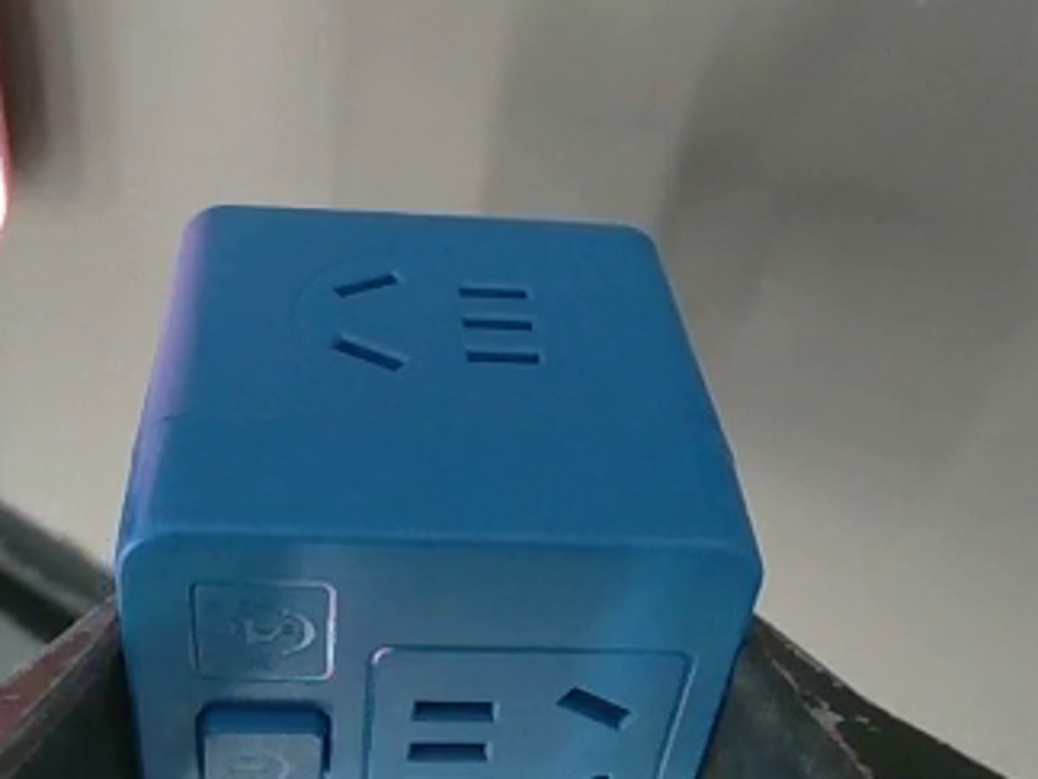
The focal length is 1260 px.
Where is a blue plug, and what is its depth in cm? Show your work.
Location: (440, 569)
Opposite edges: (120, 556), (757, 556)
Size in the image = 757 - 120 = 637 px
True size ≈ 5.6 cm
Distance from the camera = focal length · true size / size in the image = 1260 · 5.6 / 637 = 11.1 cm
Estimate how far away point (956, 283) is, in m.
0.182
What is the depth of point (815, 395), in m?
0.201
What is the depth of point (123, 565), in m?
0.108
